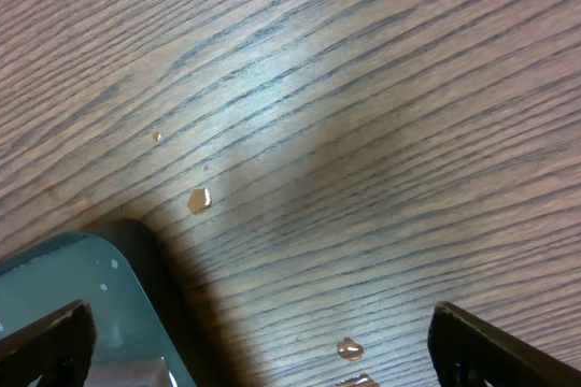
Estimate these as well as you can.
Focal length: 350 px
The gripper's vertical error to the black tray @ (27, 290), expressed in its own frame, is 73 mm down.
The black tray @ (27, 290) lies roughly 188 mm from the fingertips.
